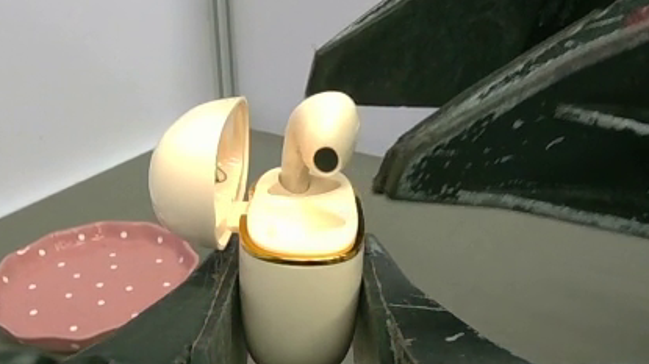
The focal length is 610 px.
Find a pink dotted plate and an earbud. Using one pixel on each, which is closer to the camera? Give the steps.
Pink dotted plate: at (68, 289), depth ≈ 57.4 cm
Earbud: at (322, 130), depth ≈ 12.0 cm
Depths: 12.0 < 57.4
Closer to the camera: earbud
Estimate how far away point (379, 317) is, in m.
0.095
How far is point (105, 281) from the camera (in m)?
0.583
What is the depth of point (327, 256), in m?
0.101
